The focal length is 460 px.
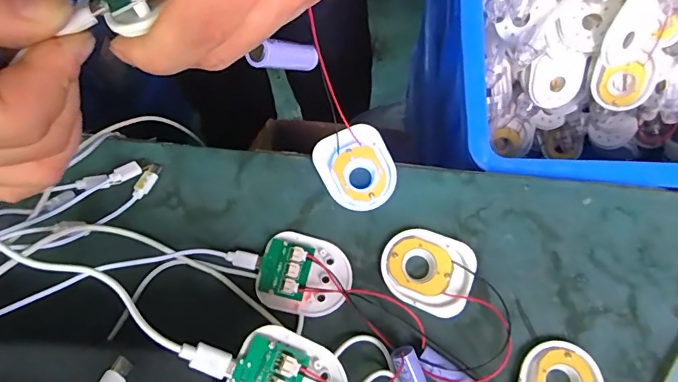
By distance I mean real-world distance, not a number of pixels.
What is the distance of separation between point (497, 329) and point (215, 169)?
0.694ft

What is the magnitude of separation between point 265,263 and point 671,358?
25.5 centimetres

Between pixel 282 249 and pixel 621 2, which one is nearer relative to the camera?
pixel 282 249

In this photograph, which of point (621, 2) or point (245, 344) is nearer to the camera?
point (245, 344)

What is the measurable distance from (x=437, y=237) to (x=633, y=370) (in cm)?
14.2

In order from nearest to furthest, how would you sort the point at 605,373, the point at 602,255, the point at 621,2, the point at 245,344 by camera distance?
1. the point at 245,344
2. the point at 605,373
3. the point at 602,255
4. the point at 621,2

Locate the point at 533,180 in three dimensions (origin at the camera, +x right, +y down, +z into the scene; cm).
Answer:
(13.5, -0.7, 31.9)

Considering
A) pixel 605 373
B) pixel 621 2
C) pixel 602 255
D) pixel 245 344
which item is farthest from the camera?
pixel 621 2

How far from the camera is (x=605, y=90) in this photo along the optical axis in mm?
428

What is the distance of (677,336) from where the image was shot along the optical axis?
0.284 meters

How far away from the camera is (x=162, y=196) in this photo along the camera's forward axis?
1.009ft

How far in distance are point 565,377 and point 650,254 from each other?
0.101 metres

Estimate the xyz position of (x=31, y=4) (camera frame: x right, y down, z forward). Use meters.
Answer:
(-0.089, -0.054, 0.132)

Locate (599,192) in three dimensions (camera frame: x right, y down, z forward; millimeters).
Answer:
(178, 2, 314)

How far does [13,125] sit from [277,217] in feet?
0.626

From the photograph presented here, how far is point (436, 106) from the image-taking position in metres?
0.573

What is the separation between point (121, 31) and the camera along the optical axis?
13.8cm

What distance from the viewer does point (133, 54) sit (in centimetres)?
13.5

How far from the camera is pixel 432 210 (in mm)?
310

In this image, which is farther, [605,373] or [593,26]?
[593,26]

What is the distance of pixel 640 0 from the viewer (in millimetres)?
372

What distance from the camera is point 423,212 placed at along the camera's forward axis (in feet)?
1.012

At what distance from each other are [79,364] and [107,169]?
0.468 ft
